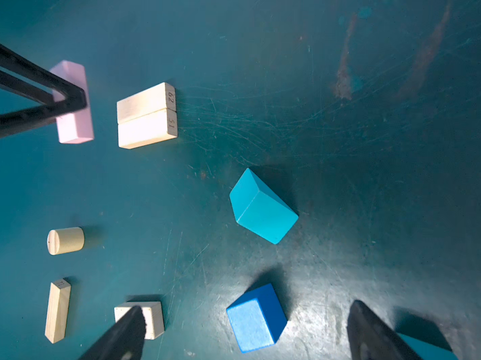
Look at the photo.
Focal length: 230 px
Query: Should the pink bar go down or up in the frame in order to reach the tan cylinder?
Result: down
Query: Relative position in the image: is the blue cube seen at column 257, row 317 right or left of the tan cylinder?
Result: right
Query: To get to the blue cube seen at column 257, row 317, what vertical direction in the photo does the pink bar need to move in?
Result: down
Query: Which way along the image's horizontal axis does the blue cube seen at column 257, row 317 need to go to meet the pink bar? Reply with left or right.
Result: left
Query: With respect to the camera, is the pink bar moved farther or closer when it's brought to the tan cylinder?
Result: farther
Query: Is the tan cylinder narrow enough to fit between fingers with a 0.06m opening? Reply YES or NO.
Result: YES
